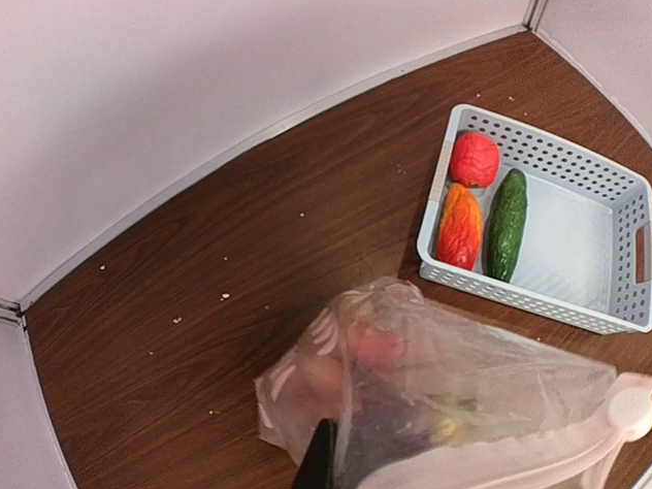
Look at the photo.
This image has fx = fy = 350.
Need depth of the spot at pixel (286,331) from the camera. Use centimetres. It's 38.6 cm away.
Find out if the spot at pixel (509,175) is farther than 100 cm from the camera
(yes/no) no
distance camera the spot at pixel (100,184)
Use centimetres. Looks like 40.6 cm.
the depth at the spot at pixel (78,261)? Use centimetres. Depth: 45.4 cm.
